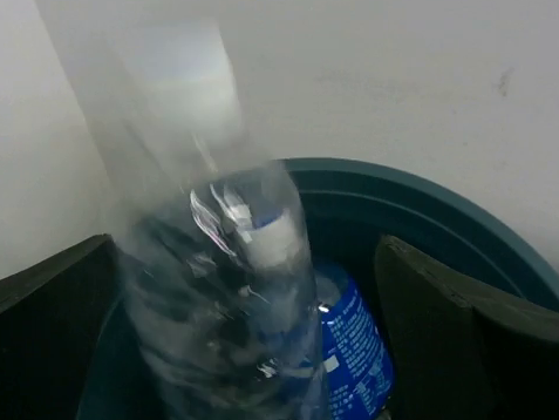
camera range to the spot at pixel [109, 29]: 36.9cm
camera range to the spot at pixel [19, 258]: 39.2cm
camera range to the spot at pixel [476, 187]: 43.7cm
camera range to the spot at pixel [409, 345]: 11.9cm
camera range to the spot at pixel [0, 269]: 36.9cm
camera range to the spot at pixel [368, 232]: 25.4cm
